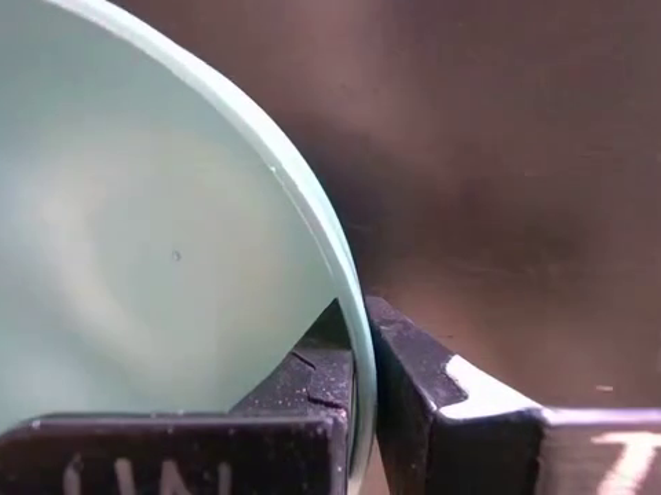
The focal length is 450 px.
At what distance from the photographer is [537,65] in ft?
0.544

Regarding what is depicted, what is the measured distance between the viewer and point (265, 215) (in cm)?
10.8

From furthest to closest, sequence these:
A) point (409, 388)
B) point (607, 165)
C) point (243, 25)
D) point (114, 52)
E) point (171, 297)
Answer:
1. point (243, 25)
2. point (607, 165)
3. point (171, 297)
4. point (114, 52)
5. point (409, 388)

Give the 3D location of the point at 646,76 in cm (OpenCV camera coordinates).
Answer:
(11.2, -6.1, 15.8)

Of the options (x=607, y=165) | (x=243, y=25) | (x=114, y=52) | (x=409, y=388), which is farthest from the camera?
(x=243, y=25)

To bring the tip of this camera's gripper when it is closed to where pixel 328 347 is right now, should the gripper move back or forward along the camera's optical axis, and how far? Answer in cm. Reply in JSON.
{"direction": "back", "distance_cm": 3.2}

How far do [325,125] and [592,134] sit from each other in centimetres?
10.1

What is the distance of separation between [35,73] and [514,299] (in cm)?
16.9

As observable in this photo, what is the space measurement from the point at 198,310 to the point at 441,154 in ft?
0.361

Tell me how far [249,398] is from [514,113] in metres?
0.152

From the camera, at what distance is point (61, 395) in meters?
0.134

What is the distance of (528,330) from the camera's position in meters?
0.174

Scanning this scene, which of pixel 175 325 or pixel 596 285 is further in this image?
pixel 596 285

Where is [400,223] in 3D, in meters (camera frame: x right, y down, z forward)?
(0.028, -0.010, 0.182)

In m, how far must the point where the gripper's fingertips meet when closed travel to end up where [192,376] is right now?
0.056

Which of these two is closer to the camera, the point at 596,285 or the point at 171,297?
the point at 171,297

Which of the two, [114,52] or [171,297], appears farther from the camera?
[171,297]

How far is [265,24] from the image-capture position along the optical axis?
0.190 metres

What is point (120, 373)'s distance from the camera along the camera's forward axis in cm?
13.4

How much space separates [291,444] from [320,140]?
16.4 cm

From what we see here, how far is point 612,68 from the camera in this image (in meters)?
0.160

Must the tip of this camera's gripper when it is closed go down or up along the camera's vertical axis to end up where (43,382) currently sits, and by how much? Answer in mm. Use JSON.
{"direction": "down", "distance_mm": 23}

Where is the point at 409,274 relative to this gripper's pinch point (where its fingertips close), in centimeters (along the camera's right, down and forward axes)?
(2.3, -0.8, 7.4)

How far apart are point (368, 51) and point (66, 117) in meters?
0.117

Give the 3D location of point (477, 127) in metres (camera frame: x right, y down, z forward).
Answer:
(0.057, -0.047, 0.172)

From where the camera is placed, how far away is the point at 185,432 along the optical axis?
0.034 m

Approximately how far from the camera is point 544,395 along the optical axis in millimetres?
174
